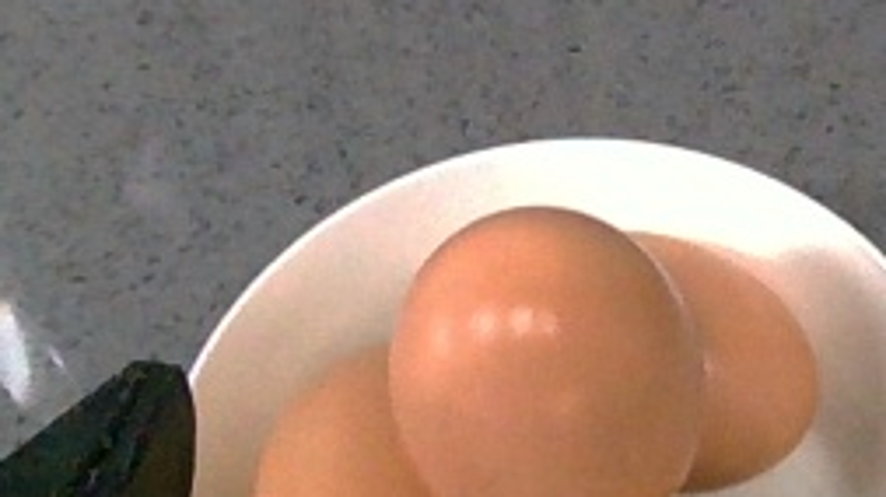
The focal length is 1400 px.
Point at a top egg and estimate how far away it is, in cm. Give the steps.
Pixel: (548, 376)
Opposite edges: (390, 381), (702, 381)
Size in pixels = 702 - 390 = 312 px
True size ≈ 4.1 cm
Distance = focal length × true size / size in pixels = 1400 × 4.1 / 312 = 18.4 cm
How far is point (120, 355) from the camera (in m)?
0.270
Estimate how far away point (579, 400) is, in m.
0.173
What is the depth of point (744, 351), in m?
0.219
